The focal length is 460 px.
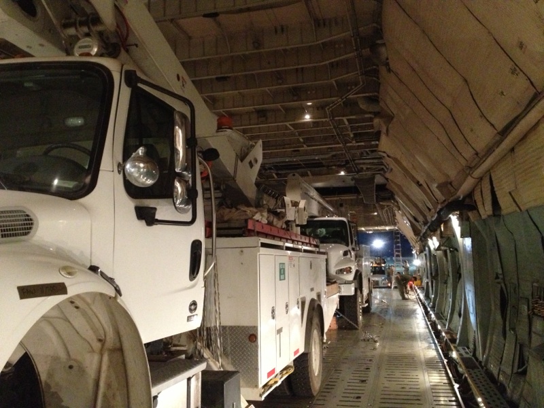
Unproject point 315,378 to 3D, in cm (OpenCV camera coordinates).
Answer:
(55, 223, 582)

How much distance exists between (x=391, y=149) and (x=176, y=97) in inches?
248

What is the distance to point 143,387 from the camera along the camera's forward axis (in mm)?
2160

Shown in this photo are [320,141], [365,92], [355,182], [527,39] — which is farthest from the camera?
[355,182]

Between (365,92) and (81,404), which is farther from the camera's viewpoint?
(365,92)

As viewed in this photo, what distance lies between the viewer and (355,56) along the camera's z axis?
24.2 feet

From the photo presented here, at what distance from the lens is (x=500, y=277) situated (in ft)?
16.0

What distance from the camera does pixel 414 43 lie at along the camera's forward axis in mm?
4227

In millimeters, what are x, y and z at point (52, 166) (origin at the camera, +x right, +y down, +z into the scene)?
(-1112, -188, 2309)

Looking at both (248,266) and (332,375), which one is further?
(332,375)

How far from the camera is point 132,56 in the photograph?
3.33 metres

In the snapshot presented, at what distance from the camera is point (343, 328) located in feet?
36.8

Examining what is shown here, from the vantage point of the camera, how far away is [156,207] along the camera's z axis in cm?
257

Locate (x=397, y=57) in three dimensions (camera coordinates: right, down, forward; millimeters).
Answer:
(1384, -1617, 5023)

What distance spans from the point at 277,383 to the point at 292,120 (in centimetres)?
687

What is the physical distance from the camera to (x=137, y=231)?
2.48m

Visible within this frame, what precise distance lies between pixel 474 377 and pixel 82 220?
4.73m

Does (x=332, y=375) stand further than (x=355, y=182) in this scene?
No

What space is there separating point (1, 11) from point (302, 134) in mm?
9310

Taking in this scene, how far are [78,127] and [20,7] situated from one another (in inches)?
43.7

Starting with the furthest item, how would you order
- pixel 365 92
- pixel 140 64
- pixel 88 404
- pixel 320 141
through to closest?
pixel 320 141
pixel 365 92
pixel 140 64
pixel 88 404

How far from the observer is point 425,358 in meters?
7.77

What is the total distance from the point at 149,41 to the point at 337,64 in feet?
17.4
